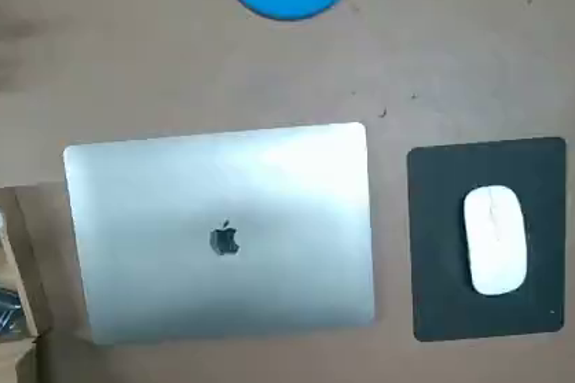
Would a 10 cm slot accommodate the silver laptop seen at (224, 234) widthwise?
a: Yes
b: No
=> b
depth of the silver laptop seen at (224, 234)
a: 35.0 cm
b: 55.1 cm
=> b
What would the silver laptop seen at (224, 234) measure tip to tip?
a: 30.5 cm
b: 15.3 cm
=> a
